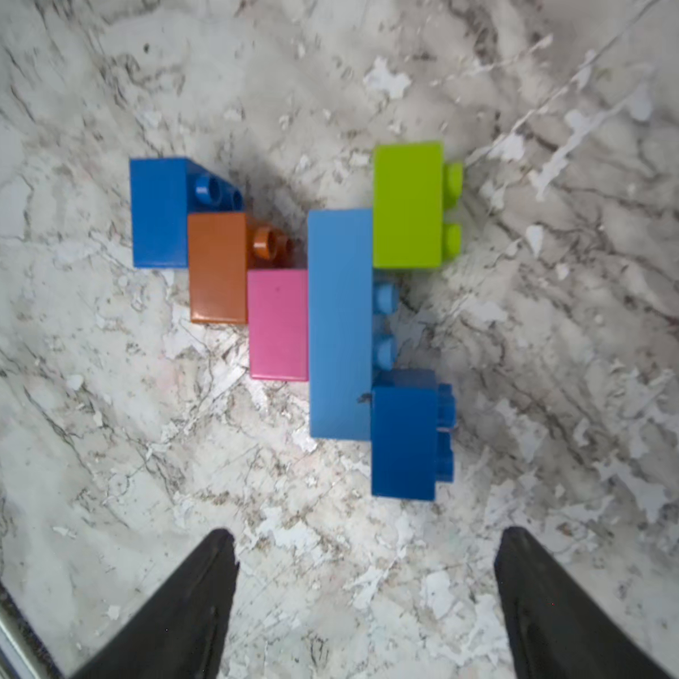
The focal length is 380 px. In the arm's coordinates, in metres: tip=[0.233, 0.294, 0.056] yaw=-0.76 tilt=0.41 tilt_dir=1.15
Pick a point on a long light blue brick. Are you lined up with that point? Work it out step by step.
Long light blue brick: at (339, 375)
Going straight down, the gripper lands at: (378, 468)
Error right in the image ≈ -0.009 m
Error up in the image ≈ 0.038 m
Image right, in the arm's axes = (cos(yaw), sin(yaw)) = (cos(-0.76), sin(-0.76)) = (0.725, -0.689)
Image up, in the arm's axes = (-sin(yaw), cos(yaw)) = (0.689, 0.725)
Move = error right * image right + error up * image up = -0.009 * (0.725, -0.689) + 0.038 * (0.689, 0.725) = (0.020, 0.034) m
Goal = tip + move = (0.233, 0.294) + (0.020, 0.034) = (0.253, 0.328) m
Length of the move = sqrt(0.020^2 + 0.034^2) = 0.039 m
Lined up (within 0.02 m)? 0.039 >= 0.02, so no
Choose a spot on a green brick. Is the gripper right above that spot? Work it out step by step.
Green brick: at (407, 205)
Going straight down, the gripper lands at: (378, 468)
Error right in the image ≈ 0.011 m
Error up in the image ≈ 0.083 m
Image right, in the arm's axes = (cos(yaw), sin(yaw)) = (cos(-0.76), sin(-0.76)) = (0.725, -0.689)
Image up, in the arm's axes = (-sin(yaw), cos(yaw)) = (0.689, 0.725)
Move = error right * image right + error up * image up = 0.011 * (0.725, -0.689) + 0.083 * (0.689, 0.725) = (0.065, 0.053) m
Goal = tip + move = (0.233, 0.294) + (0.065, 0.053) = (0.298, 0.347) m
Length of the move = sqrt(0.065^2 + 0.053^2) = 0.084 m
Lined up (within 0.02 m)? 0.084 >= 0.02, so no
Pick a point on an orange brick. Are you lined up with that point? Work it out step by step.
Orange brick: at (217, 267)
Going straight down, the gripper lands at: (378, 468)
Error right in the image ≈ -0.046 m
Error up in the image ≈ 0.069 m
Image right, in the arm's axes = (cos(yaw), sin(yaw)) = (cos(-0.76), sin(-0.76)) = (0.725, -0.689)
Image up, in the arm's axes = (-sin(yaw), cos(yaw)) = (0.689, 0.725)
Move = error right * image right + error up * image up = -0.046 * (0.725, -0.689) + 0.069 * (0.689, 0.725) = (0.014, 0.082) m
Goal = tip + move = (0.233, 0.294) + (0.014, 0.082) = (0.247, 0.376) m
Length of the move = sqrt(0.014^2 + 0.082^2) = 0.083 m
Lined up (within 0.02 m)? 0.083 >= 0.02, so no
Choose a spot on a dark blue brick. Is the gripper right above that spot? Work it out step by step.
Dark blue brick: at (402, 440)
Going straight down, the gripper lands at: (378, 468)
Error right in the image ≈ 0.009 m
Error up in the image ≈ 0.022 m
Image right, in the arm's axes = (cos(yaw), sin(yaw)) = (cos(-0.76), sin(-0.76)) = (0.725, -0.689)
Image up, in the arm's axes = (-sin(yaw), cos(yaw)) = (0.689, 0.725)
Move = error right * image right + error up * image up = 0.009 * (0.725, -0.689) + 0.022 * (0.689, 0.725) = (0.022, 0.010) m
Goal = tip + move = (0.233, 0.294) + (0.022, 0.010) = (0.255, 0.304) m
Length of the move = sqrt(0.022^2 + 0.010^2) = 0.024 m
Lined up (within 0.02 m)? 0.024 >= 0.02, so no
